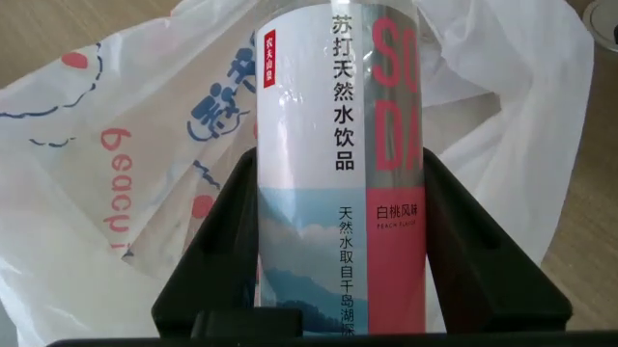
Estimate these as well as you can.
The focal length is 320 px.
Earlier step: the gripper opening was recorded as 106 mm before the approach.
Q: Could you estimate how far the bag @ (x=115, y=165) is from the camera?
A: About 0.197 m
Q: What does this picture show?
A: A black gripper is around a labelled drink bottle, with a printed white plastic bag behind it on a brown surface.
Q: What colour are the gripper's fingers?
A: The gripper's fingers are black.
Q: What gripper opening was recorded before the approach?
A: The recorded gripper opening was 106 mm.
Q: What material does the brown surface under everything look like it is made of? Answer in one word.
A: Wood
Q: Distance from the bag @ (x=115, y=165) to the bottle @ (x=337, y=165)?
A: About 0.171 m
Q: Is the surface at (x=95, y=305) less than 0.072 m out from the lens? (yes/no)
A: No
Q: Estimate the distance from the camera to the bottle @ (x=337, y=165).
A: About 0.081 m
